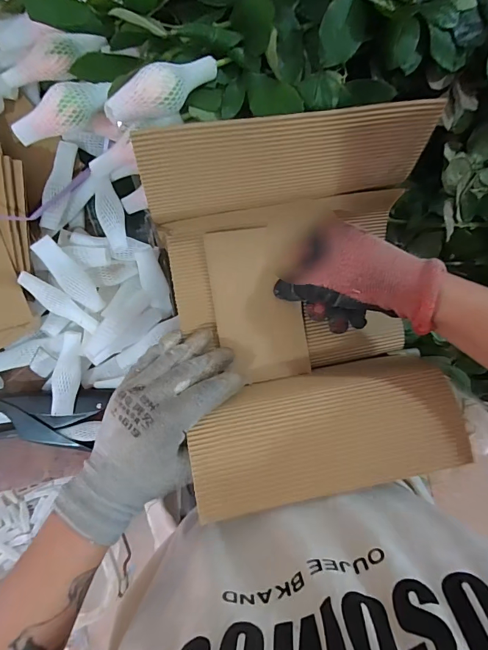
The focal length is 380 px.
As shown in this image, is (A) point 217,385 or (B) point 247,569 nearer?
(B) point 247,569

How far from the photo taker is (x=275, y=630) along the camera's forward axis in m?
0.195

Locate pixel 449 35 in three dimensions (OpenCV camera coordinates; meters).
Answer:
(0.188, -0.266, 0.351)

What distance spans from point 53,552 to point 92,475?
57 millimetres

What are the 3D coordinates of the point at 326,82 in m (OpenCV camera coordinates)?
(0.066, -0.195, 0.308)

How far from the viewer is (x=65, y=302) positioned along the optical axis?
39.9 centimetres

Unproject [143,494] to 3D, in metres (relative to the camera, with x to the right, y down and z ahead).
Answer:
(-0.073, 0.122, 0.276)

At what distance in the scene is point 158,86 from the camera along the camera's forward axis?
0.259 meters

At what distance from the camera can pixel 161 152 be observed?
9.85 inches

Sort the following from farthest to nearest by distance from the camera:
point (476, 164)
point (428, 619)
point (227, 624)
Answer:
point (476, 164) → point (227, 624) → point (428, 619)

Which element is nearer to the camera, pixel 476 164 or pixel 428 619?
pixel 428 619

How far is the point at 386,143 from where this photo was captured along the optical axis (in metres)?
0.279

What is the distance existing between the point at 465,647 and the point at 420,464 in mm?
137

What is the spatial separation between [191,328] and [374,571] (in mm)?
221

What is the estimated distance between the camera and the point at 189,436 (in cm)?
28.0

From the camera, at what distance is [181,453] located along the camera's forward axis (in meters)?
0.281

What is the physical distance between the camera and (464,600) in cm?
18.0

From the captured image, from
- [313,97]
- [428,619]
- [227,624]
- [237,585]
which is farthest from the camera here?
[313,97]

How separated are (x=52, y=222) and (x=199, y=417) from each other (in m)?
0.276

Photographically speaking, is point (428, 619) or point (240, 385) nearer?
point (428, 619)

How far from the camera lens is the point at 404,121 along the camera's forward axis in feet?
0.875

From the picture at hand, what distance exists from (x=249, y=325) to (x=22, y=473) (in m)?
0.333

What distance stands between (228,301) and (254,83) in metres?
0.175
